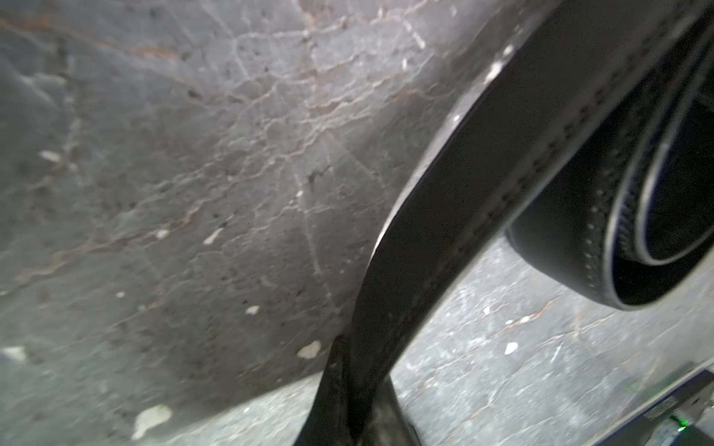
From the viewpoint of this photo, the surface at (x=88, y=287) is 6.2 cm away.
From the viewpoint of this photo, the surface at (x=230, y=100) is 6.2 cm away.
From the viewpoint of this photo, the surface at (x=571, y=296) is 14.0 cm away.
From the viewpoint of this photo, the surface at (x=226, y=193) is 6.7 cm away.
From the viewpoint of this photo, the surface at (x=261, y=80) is 6.3 cm away.
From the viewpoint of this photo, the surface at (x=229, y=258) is 7.2 cm away.
